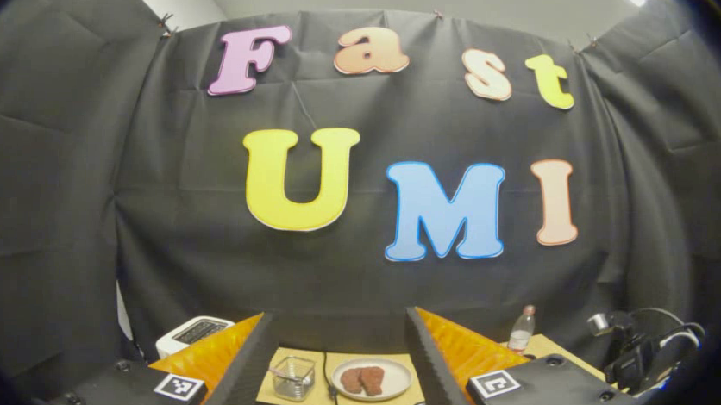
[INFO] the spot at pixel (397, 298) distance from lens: 0.781 meters
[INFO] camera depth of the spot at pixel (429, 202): 0.780 meters
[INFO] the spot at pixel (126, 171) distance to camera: 0.708 meters
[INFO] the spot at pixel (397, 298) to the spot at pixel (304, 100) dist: 0.744 meters
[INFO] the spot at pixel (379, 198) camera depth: 0.775 meters
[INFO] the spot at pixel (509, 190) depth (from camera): 0.795 meters
